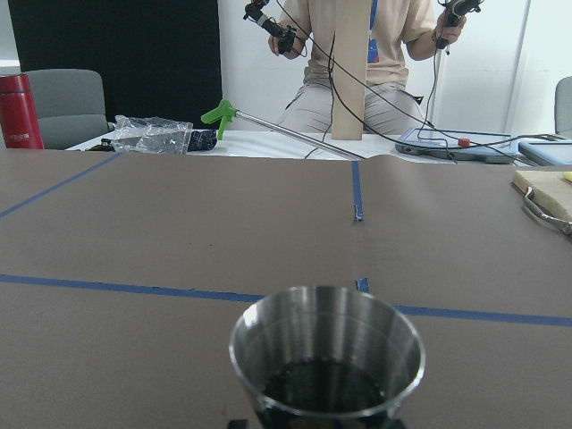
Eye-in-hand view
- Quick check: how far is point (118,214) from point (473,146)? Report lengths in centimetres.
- 88.2 centimetres
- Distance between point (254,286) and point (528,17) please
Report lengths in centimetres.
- 258.6 centimetres
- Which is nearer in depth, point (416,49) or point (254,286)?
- point (254,286)
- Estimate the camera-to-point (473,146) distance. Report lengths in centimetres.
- 103.7 centimetres
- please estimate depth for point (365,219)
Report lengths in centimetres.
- 46.1 centimetres
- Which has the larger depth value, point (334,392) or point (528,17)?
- point (528,17)
